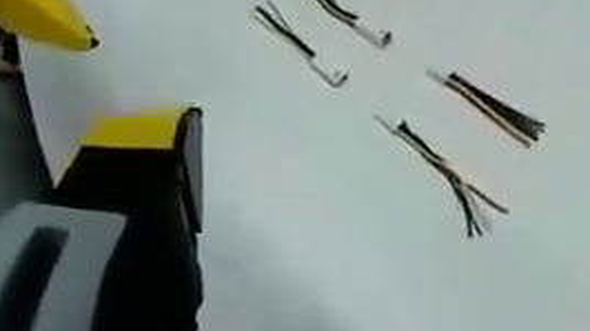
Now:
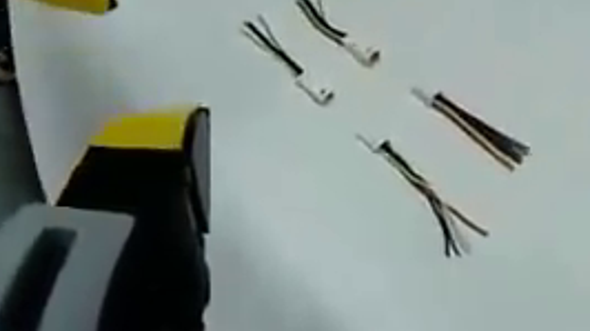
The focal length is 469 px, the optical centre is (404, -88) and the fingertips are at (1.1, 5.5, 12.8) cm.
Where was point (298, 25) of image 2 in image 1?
[308, 8]
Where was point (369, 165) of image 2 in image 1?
[386, 146]
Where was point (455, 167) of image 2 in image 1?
[472, 146]
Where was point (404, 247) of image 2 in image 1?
[420, 230]
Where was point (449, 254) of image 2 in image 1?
[471, 233]
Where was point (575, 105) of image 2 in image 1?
[583, 90]
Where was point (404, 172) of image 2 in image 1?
[423, 152]
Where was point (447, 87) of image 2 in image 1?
[459, 67]
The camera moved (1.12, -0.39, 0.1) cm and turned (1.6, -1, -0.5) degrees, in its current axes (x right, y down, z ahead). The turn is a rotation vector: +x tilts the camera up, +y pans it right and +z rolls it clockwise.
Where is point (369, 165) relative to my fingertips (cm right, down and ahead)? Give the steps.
Match in image 1: (386, 146)
Lens distortion: too large to triangulate
Depth by eye: about 23.1 cm
Right of the camera: about -1.9 cm
Down from the camera: about 13.9 cm
Offset = (right, down, depth) - fingertips = (-1.9, 13.9, 23.1) - (1.1, 5.5, 12.8) = (-3.0, 8.4, 10.3) cm
Between the fingers? no
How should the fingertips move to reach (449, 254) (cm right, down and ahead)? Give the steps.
Match in image 1: (471, 233)
Lens distortion: too large to triangulate
Depth by eye: about 18.3 cm
Right of the camera: about 2.2 cm
Down from the camera: about 16.6 cm
Offset = (right, down, depth) - fingertips = (2.2, 16.6, 18.3) - (1.1, 5.5, 12.8) = (1.1, 11.1, 5.5) cm
Between the fingers? no
